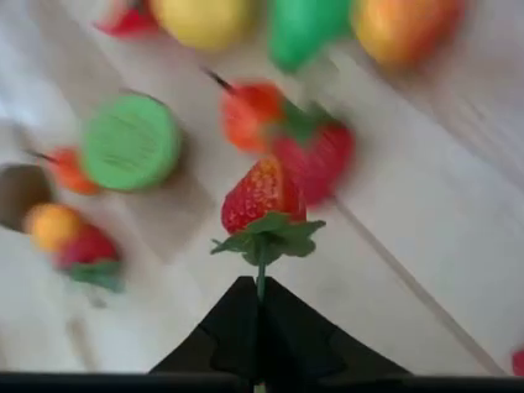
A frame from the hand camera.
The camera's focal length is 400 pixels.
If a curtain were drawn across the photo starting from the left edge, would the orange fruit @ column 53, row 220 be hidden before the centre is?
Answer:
yes
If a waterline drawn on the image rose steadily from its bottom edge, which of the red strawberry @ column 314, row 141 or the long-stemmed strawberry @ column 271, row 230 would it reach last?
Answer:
the red strawberry
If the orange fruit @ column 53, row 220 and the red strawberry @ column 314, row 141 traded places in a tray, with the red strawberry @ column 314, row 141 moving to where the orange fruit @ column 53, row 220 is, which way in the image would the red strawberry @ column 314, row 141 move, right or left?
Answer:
left
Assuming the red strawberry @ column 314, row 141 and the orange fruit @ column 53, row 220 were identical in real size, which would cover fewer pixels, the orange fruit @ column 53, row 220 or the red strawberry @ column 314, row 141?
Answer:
the orange fruit
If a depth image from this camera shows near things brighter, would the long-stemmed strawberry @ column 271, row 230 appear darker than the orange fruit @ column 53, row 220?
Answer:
no
